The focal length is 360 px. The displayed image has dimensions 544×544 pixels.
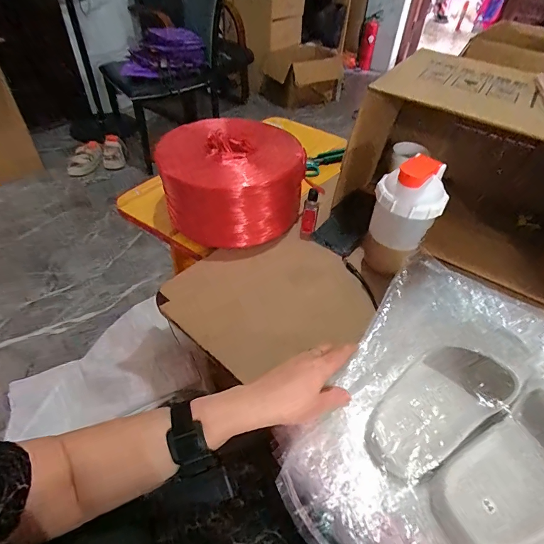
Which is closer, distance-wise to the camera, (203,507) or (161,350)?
(203,507)

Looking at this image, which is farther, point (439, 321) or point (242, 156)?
point (242, 156)

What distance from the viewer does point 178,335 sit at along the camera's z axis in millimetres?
1026

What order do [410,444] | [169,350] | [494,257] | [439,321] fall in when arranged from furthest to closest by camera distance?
[169,350]
[494,257]
[439,321]
[410,444]

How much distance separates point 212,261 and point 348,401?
0.33m

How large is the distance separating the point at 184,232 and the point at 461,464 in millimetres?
537

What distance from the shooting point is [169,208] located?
0.72 metres

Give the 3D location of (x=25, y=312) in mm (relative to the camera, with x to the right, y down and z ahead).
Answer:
(-967, 159, 1414)

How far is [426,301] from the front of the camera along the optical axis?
536 mm

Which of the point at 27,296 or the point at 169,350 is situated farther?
the point at 27,296

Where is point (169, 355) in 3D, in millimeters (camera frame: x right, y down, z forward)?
(-288, 235, 1018)

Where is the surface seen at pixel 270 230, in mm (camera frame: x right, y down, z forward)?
(-3, -76, 654)

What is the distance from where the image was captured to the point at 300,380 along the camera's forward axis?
0.39 metres

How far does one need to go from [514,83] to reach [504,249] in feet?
1.04

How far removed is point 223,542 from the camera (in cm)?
42.2

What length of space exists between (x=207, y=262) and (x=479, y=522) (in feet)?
1.60

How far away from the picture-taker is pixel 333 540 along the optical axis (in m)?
0.34

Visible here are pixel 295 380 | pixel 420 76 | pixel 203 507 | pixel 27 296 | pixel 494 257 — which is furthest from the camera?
pixel 27 296

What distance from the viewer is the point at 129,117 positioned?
7.331ft

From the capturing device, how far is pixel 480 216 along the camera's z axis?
2.558 ft

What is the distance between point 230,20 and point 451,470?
2769 mm

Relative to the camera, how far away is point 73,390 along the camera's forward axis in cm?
98.9

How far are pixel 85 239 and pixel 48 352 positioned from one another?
58.0 centimetres
